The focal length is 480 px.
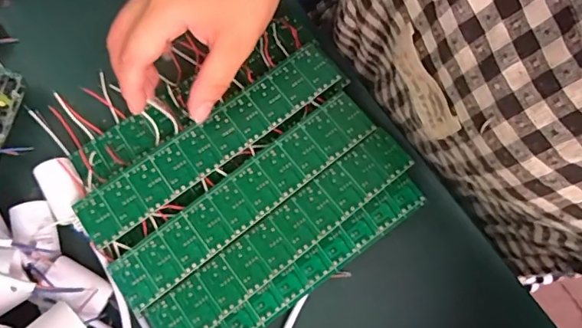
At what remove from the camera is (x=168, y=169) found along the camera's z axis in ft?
1.093

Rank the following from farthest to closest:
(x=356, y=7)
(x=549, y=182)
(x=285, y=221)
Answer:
(x=285, y=221)
(x=356, y=7)
(x=549, y=182)

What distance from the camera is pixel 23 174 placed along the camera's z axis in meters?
0.367

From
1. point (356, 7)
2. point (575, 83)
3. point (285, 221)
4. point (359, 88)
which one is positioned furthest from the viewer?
point (359, 88)

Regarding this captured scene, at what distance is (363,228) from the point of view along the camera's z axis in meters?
0.336

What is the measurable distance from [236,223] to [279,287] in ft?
0.174

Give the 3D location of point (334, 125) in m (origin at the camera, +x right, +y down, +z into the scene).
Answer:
(0.030, -0.027, 0.340)

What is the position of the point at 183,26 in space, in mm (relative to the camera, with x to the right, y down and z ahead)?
(-65, -83, 291)

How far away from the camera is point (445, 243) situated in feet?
1.133

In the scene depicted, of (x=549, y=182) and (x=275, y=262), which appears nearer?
(x=549, y=182)

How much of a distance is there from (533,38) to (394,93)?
13.1 centimetres

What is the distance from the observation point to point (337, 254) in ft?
1.091

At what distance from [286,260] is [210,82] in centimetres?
12.7

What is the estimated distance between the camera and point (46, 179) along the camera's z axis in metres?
0.340

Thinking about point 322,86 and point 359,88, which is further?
point 359,88

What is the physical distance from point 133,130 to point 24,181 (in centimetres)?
9.3

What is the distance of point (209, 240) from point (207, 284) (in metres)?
0.029

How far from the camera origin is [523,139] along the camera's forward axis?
203 mm

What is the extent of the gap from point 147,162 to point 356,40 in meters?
0.169

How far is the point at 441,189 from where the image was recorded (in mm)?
354

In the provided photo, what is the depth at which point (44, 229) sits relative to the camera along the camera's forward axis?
13.10 inches

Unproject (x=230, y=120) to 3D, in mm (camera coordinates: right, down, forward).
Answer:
(-43, -31, 342)

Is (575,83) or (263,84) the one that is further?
(263,84)
